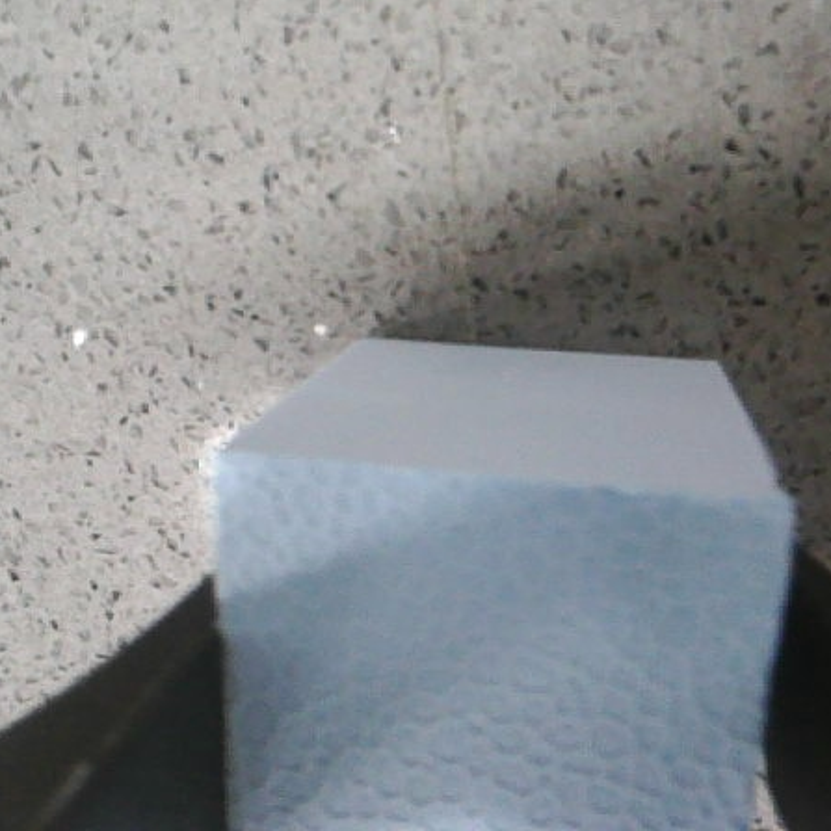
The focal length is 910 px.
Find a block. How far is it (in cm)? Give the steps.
Position in the image: (502, 575)
Edges: (218, 585), (785, 585)
Span in pixels = 785 - 218 = 567 px
Real span ~ 5.7 cm
Distance from the camera = focal length * real span / span in pixels = 910 * 5.7 / 567 = 9.1 cm
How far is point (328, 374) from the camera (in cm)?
12.6
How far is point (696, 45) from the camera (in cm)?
14.0
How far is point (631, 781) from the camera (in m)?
0.094
